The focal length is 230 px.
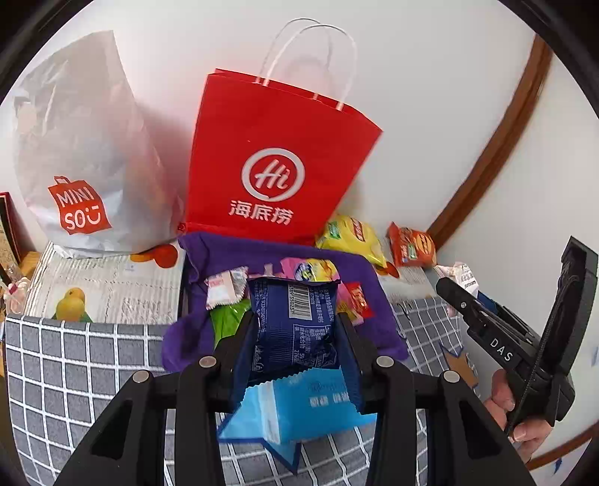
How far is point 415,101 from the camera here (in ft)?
1.108

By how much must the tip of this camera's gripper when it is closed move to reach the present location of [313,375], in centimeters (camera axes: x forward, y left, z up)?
(10.0, -2.0, -9.3)

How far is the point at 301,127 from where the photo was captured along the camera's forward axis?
0.243 metres

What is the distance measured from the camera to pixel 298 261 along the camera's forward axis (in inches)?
13.95

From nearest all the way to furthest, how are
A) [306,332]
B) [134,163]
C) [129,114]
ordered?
[306,332], [129,114], [134,163]

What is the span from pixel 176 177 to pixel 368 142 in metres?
0.321

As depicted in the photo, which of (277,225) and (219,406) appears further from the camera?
(277,225)

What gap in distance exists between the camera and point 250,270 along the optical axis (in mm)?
368

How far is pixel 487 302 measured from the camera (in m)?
0.171

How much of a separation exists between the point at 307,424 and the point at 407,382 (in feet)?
0.603

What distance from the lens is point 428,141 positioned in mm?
416

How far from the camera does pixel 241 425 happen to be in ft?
0.694

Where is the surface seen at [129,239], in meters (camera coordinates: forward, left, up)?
(0.267, 0.236, 0.030)

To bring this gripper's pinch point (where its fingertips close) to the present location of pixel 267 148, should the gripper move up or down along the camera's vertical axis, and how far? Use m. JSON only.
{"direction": "up", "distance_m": 0.173}

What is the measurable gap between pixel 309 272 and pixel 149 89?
389 mm

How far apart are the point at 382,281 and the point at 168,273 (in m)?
0.422

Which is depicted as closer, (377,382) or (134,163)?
(377,382)

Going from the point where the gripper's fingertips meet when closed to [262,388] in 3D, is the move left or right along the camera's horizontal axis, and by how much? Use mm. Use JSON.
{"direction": "left", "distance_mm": 37}

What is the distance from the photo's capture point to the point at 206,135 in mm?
227

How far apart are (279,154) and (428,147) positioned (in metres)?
0.393

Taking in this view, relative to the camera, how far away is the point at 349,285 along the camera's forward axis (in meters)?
0.402

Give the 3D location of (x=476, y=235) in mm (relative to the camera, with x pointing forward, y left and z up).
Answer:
(528, -538, 72)

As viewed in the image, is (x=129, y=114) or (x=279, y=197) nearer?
(x=129, y=114)

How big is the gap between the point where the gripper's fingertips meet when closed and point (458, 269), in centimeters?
16.3

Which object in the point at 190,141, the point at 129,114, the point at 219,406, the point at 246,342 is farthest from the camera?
the point at 190,141

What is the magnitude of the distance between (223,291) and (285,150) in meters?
0.194

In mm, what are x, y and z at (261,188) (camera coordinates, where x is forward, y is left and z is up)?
(307, 46, 98)
